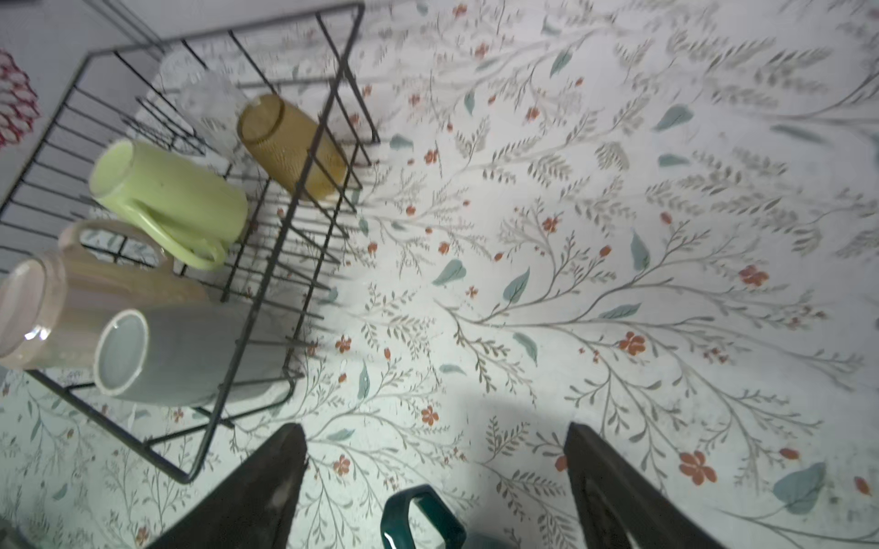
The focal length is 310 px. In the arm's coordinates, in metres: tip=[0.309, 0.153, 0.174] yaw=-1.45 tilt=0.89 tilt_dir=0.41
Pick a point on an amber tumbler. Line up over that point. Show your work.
Amber tumbler: pixel (276, 130)
Spot straight below the gripper: (501, 412)
Error right in the picture: about -0.157 m
Error up in the picture: about 0.207 m
Picture right, in the arm's axes = (cos(yaw), sin(yaw)) = (cos(-1.45), sin(-1.45)) = (0.121, -0.993)
Picture up, in the arm's axes = (-sin(yaw), cos(yaw)) = (0.993, 0.121)
Move = error right * picture right + error up * picture up = -0.157 * (0.121, -0.993) + 0.207 * (0.993, 0.121) = (0.187, 0.181) m
Target = tip + move = (0.309, 0.153) + (0.187, 0.181) = (0.496, 0.334) m
Distance to move = sqrt(0.187^2 + 0.181^2) = 0.260 m
Lined up before the move (within 0.02 m)? 0.260 >= 0.02, so no
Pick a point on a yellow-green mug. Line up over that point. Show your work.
Yellow-green mug: pixel (163, 193)
Spot straight below the gripper: (501, 412)
Error right in the picture: about -0.273 m
Error up in the picture: about 0.172 m
Picture right, in the arm's axes = (cos(yaw), sin(yaw)) = (cos(-1.45), sin(-1.45)) = (0.121, -0.993)
Picture up, in the arm's axes = (-sin(yaw), cos(yaw)) = (0.993, 0.121)
Move = error right * picture right + error up * picture up = -0.273 * (0.121, -0.993) + 0.172 * (0.993, 0.121) = (0.138, 0.292) m
Target = tip + move = (0.309, 0.153) + (0.138, 0.292) = (0.447, 0.445) m
Distance to move = sqrt(0.138^2 + 0.292^2) = 0.323 m
Lined up before the move (within 0.02 m)? 0.323 >= 0.02, so no
